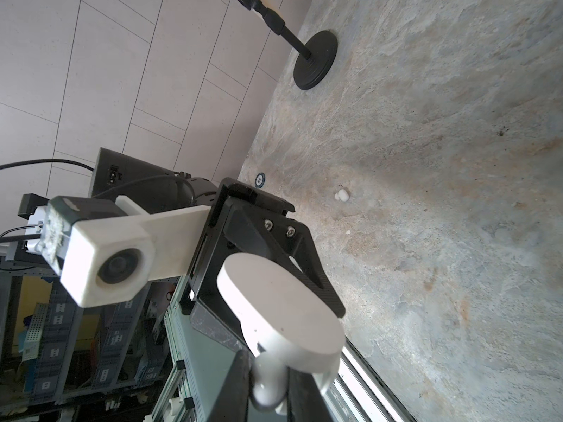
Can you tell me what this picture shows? A tilted view of a robot gripper with white and black parts and a camera beside it, over a mottled grey and brown surface, with shelves holding bins in the background.
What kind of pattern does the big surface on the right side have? Mottled, stone-like blotches
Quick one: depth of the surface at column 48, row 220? 11.5cm
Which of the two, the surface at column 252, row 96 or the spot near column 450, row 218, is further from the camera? The surface at column 252, row 96
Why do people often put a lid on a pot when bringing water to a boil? A lid traps heat and steam, so the water boils faster.
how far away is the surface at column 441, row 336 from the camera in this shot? 29.8cm
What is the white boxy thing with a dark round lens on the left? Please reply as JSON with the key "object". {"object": "camera"}
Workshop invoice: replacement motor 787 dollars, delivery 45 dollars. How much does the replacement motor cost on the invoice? 787 dollars
